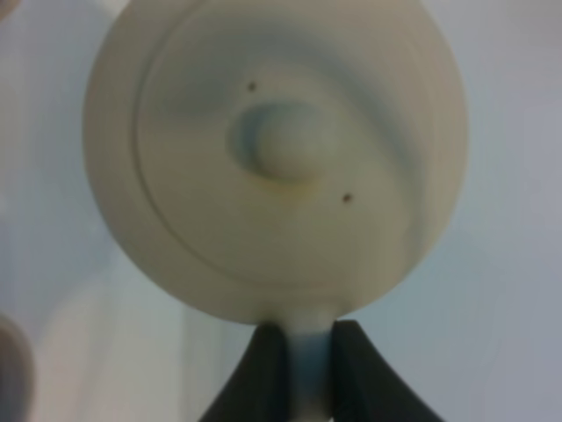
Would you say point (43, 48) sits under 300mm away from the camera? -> Yes.
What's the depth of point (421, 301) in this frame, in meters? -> Around 0.348m.
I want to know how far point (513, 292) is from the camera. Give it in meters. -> Around 0.344m.
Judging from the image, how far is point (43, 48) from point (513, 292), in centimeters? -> Around 29.7cm.
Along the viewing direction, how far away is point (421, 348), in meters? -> Around 0.353m.
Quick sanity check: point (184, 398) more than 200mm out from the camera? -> Yes.
